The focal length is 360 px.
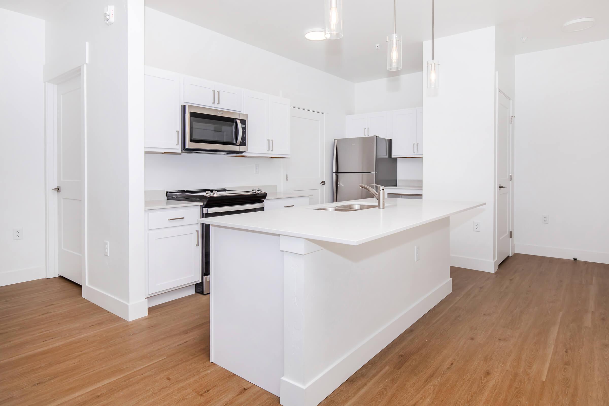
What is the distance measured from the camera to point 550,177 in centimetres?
467

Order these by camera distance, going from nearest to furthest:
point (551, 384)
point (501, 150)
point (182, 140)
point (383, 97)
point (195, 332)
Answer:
point (551, 384)
point (195, 332)
point (182, 140)
point (501, 150)
point (383, 97)

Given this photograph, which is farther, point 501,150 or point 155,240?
point 501,150

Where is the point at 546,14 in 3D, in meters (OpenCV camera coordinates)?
(2.36, -1.83, 3.53)

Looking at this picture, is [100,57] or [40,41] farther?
[40,41]

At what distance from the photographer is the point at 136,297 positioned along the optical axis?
8.96 feet

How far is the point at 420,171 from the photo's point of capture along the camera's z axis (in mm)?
5461

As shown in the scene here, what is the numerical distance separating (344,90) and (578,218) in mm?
3730

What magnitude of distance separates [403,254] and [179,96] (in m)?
2.39

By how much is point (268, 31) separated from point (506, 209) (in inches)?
141

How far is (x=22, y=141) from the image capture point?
3.58m

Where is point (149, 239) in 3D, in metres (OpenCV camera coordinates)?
(-1.23, 0.29, 2.86)

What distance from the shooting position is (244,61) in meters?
4.36

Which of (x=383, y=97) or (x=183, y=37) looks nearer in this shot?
(x=183, y=37)

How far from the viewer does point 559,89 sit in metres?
4.55

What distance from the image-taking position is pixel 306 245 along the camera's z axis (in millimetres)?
1614

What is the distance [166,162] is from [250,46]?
1854 mm

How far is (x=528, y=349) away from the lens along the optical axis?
2.24 m

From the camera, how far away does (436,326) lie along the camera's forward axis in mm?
2592

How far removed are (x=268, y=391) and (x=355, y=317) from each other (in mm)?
587

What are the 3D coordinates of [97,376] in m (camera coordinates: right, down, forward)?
(-1.11, 0.93, 1.94)

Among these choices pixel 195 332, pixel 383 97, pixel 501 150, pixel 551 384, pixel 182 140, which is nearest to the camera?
pixel 551 384

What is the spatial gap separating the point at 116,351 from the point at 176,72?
2.44m
